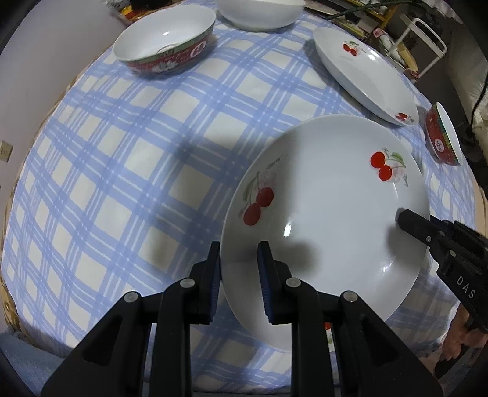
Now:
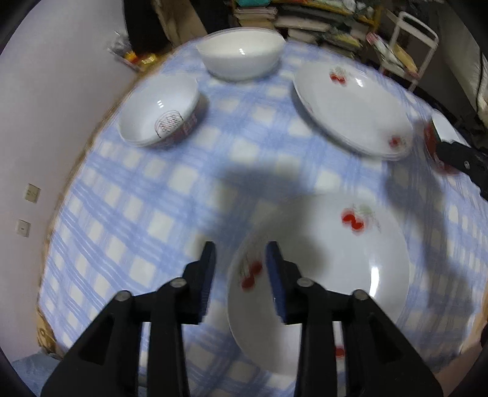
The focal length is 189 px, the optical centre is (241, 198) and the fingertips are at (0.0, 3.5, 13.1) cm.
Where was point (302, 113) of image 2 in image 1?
[316, 66]
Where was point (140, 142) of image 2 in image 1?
[133, 60]
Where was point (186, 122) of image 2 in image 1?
[196, 45]
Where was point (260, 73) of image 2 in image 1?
[274, 28]
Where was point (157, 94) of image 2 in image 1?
[165, 22]
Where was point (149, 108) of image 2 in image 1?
[153, 34]
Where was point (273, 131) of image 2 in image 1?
[287, 75]
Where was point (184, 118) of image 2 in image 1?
[195, 40]
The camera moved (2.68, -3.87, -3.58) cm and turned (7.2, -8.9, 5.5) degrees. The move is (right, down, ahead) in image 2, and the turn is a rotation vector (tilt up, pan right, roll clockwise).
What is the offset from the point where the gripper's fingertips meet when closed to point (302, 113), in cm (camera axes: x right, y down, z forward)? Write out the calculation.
Match in image 1: (316, 66)
Lens distortion: too large to triangulate
Depth ~ 21.6 cm
Right of the camera ~ 7.7 cm
Down from the camera ~ -10.9 cm
Offset = (right, down, depth) - fingertips = (7.7, -10.9, 21.6) - (0.0, 3.5, 13.1) = (7.7, -14.4, 8.5) cm
Would closing now pinch that exact spot? no
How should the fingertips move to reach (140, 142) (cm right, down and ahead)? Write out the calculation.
Match in image 1: (133, 60)
Lens distortion: too large to triangulate
Depth ~ 17.4 cm
Right of the camera ~ -10.8 cm
Down from the camera ~ -5.9 cm
Offset = (right, down, depth) - fingertips = (-10.8, -5.9, 17.4) - (0.0, 3.5, 13.1) = (-10.8, -9.4, 4.3) cm
Would closing now pinch that exact spot? no
